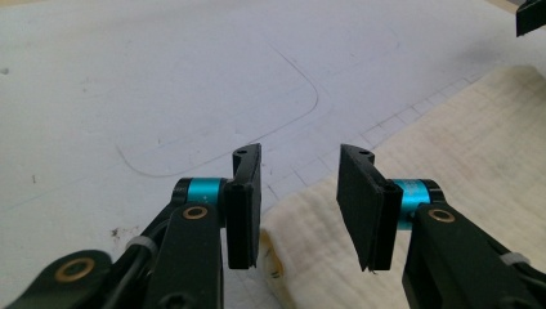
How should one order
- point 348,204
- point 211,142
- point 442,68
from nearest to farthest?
point 348,204, point 211,142, point 442,68

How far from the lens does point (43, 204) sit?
0.460 feet

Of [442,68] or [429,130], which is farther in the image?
[442,68]

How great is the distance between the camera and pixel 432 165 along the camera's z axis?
18.6cm

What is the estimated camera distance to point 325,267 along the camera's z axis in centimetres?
13.0

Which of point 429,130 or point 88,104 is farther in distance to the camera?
point 429,130

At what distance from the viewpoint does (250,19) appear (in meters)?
0.268

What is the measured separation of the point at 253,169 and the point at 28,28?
257 millimetres

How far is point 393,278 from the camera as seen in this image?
124 millimetres

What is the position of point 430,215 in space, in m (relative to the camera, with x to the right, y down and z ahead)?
(0.039, 0.015, 0.069)

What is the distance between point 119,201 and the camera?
146 millimetres

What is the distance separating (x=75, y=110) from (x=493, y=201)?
273 mm

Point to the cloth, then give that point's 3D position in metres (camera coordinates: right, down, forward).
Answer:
[452, 147], at (0.128, -0.005, 0.198)

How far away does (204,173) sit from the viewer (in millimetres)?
162

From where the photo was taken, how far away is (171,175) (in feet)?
0.520

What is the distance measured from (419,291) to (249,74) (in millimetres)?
189

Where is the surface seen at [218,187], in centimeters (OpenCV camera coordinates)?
(-1.6, 0.9, 8.0)

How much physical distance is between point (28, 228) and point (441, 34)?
380mm
